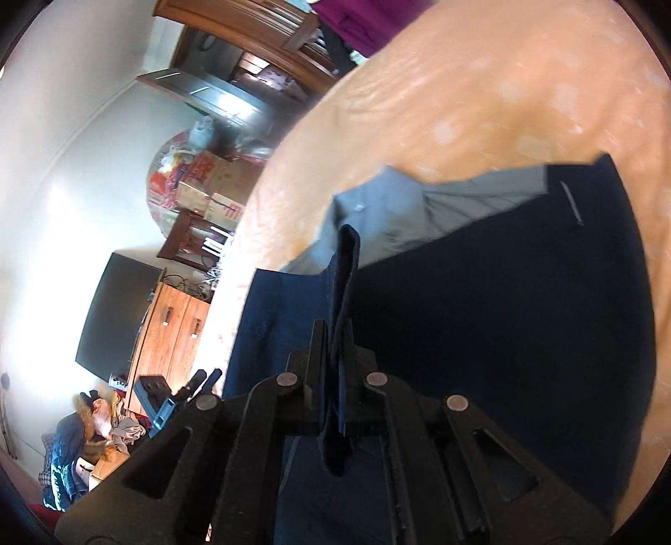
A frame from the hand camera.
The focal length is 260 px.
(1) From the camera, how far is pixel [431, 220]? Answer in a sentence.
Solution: The picture puts pixel [431, 220] at a depth of 9.0 inches.
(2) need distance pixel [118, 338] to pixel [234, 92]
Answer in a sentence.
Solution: The distance separating pixel [118, 338] and pixel [234, 92] is roughly 110.6 inches.
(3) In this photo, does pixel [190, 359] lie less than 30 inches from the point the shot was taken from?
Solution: no
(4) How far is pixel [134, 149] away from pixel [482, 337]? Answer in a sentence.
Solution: The distance from pixel [134, 149] to pixel [482, 337] is 107.5 inches.
